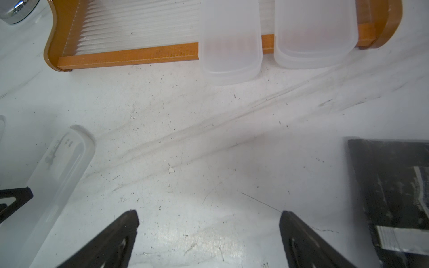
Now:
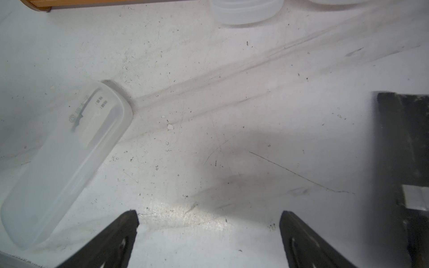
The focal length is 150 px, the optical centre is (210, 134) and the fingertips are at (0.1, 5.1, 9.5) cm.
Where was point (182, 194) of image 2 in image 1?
[182, 234]
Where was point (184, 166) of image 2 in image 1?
[183, 206]
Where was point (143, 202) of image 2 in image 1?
[147, 242]
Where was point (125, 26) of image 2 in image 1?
[133, 82]
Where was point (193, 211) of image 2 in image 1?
[193, 250]
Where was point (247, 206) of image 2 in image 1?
[241, 244]
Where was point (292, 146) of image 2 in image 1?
[278, 187]
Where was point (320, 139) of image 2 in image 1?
[303, 181]
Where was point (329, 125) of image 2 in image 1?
[309, 168]
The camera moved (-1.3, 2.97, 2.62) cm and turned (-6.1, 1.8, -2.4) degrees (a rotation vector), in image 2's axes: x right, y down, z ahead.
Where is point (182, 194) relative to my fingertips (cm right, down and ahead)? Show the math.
Same point in image 1: (182, 234)
Lens distortion: small, but non-square pixels can throw off triangulation
Estimated depth: about 16.8 cm
Right of the camera: about -3.1 cm
Down from the camera: about 6.3 cm
From the fingertips = (right, down, depth) - fingertips = (-3.1, 6.3, 16.8) - (0.1, 5.1, 9.5) = (-3.2, 1.2, 7.3) cm
Between the fingers? no
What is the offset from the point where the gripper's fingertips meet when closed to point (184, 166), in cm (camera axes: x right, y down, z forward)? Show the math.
Same point in image 1: (183, 206)
Lens distortion: small, but non-square pixels can throw off triangulation
Estimated depth: about 17.1 cm
Right of the camera: about -3.0 cm
Down from the camera: about 3.4 cm
From the fingertips = (right, down, depth) - fingertips = (-3.0, 3.4, 17.1) - (0.1, 5.1, 9.5) = (-3.1, -1.7, 7.6) cm
Between the fingers? no
